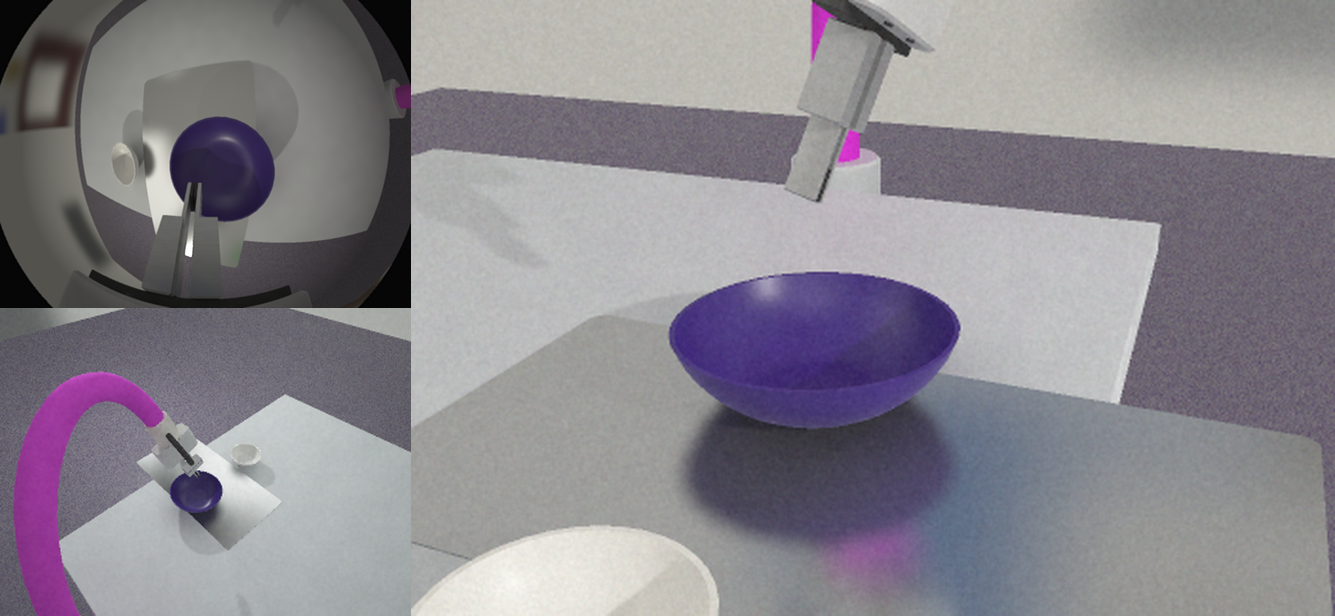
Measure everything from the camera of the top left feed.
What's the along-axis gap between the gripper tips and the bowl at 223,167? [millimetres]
101 mm

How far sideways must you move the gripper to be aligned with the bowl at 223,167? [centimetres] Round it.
4 cm right

